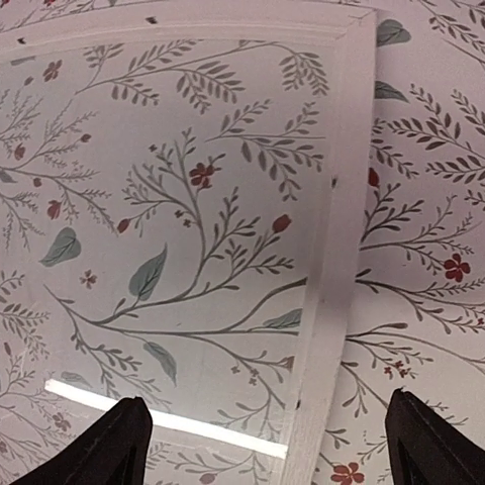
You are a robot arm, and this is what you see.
range to the pane near [132, 194] from gripper tips - 133 mm.
